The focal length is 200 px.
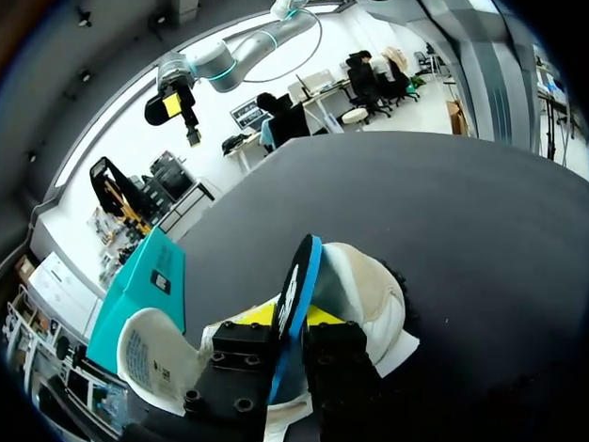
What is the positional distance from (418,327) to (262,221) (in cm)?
37.5

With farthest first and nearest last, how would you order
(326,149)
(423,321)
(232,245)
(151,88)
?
1. (151,88)
2. (326,149)
3. (232,245)
4. (423,321)

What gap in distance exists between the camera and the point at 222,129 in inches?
103.16

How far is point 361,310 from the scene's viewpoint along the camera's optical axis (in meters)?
0.083

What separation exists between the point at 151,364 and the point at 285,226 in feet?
1.064

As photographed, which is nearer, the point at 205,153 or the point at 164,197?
the point at 164,197

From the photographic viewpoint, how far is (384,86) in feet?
8.802

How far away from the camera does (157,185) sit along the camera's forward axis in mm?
2126

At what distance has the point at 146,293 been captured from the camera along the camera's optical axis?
0.275m

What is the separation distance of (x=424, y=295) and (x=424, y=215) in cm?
11.1

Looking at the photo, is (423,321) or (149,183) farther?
(149,183)

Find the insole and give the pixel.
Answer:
(296, 280)

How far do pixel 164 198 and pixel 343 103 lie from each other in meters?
3.541

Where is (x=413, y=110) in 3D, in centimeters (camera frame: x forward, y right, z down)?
(240.4, 190.6, -178.3)

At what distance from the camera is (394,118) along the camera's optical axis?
8.126ft

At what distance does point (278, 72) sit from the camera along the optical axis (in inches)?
106.42

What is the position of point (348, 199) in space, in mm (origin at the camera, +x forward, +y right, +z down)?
(334, 93, -37)

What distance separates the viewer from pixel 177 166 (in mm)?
2197
